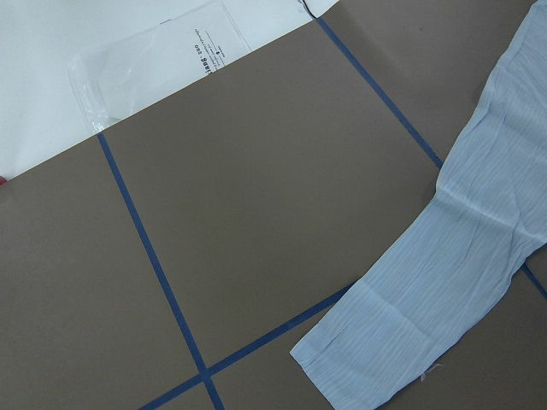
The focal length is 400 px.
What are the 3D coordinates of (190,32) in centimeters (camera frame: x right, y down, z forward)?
(-17.2, -35.9, 81.4)

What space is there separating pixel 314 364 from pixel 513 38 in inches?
21.95

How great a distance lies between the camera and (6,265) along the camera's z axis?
0.56 metres

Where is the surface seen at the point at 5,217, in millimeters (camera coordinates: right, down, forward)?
(-400, 15, 590)

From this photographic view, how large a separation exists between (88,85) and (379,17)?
0.57 m

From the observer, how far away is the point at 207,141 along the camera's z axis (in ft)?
1.96

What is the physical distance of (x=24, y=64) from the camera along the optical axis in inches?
32.99

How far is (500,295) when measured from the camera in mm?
475

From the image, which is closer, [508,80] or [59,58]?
[508,80]

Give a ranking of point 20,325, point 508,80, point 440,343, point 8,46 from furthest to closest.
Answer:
point 8,46
point 508,80
point 20,325
point 440,343

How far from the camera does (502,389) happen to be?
1.443ft

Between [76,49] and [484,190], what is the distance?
819 mm

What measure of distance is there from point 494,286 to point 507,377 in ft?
0.33

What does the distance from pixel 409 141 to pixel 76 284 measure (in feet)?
1.64

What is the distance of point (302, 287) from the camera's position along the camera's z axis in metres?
0.51

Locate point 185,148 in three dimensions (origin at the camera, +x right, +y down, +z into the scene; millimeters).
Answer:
(-132, -89, 597)

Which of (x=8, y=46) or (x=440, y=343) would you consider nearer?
(x=440, y=343)

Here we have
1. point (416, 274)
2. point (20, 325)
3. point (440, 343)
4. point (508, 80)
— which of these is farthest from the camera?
point (508, 80)

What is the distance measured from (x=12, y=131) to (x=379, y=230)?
723mm

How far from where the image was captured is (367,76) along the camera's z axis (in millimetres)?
606

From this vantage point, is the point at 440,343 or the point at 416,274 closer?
the point at 440,343

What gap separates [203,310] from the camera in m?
0.51

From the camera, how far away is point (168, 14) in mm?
838
